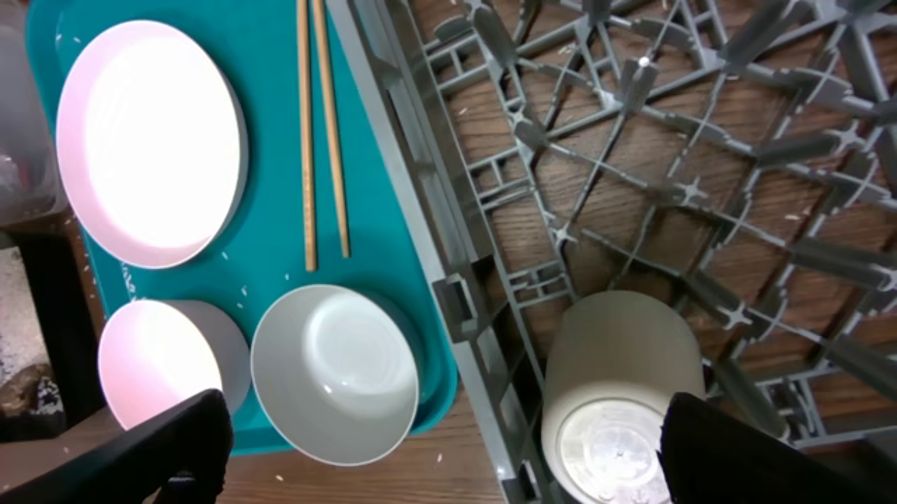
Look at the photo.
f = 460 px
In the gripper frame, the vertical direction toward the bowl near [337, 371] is down.
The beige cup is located 8.9 cm from the end effector's fingertips.
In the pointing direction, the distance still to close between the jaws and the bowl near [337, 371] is 19.4 cm.
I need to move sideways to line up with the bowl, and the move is 8.0 cm left.
